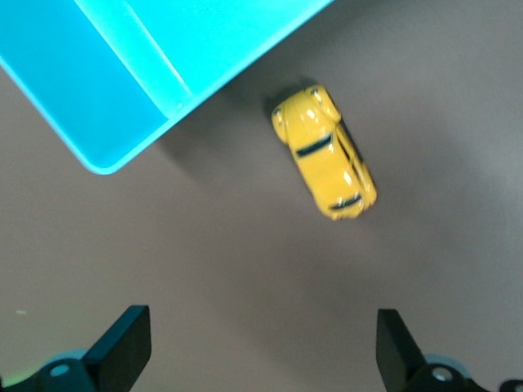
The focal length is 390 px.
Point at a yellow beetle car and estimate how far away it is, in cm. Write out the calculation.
Location: (306, 120)
Edges: (292, 95), (359, 213)
Apparent span = √((359 - 292)² + (213 - 95)²) = 136 px
Real span ≈ 10.6 cm
Distance = focal length · real span / apparent span = 390 · 10.6 / 136 = 30.4 cm
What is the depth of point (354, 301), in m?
0.36
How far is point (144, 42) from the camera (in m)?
0.30
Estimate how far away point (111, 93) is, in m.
0.27
